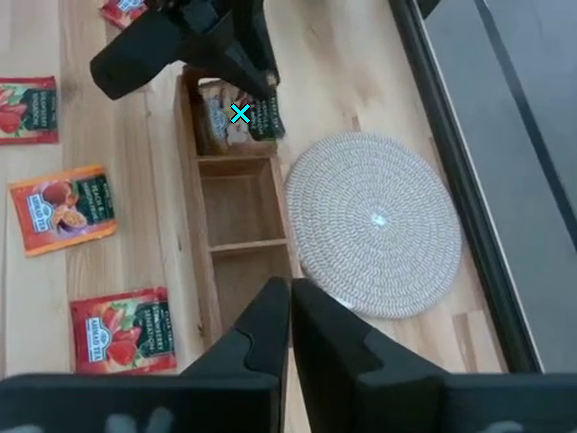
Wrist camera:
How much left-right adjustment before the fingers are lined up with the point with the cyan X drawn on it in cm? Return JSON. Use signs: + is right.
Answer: {"right_cm": -1.9}
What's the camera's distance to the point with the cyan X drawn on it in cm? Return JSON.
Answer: {"value_cm": 33.8}
